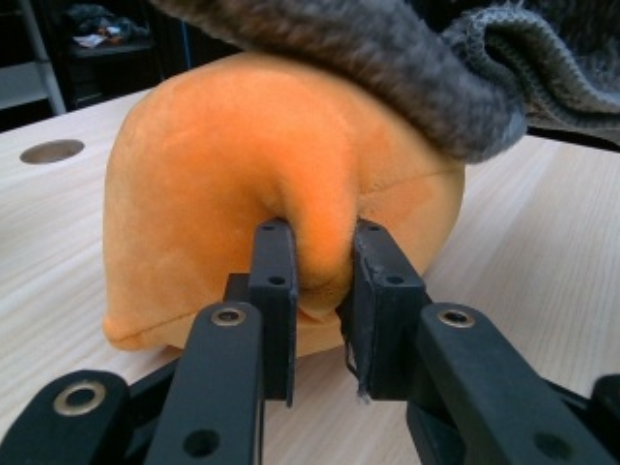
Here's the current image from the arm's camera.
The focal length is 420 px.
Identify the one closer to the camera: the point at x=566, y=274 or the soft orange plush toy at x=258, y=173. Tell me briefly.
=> The closer one is the soft orange plush toy at x=258, y=173.
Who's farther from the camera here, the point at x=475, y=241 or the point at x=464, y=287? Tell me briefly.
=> The point at x=475, y=241 is the farther one.
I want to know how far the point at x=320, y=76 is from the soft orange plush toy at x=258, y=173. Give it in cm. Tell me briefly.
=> Straight line: 3.6 cm.
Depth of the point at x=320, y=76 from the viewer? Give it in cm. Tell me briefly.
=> It's 11.0 cm away.
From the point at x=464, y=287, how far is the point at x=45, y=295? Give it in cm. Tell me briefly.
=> Straight line: 19.9 cm.
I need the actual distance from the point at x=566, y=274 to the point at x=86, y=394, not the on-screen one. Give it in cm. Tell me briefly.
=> Straight line: 22.1 cm.
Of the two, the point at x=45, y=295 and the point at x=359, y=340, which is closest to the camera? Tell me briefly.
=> That would be the point at x=359, y=340.
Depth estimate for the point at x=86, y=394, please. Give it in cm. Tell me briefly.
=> Roughly 5.6 cm from the viewpoint.
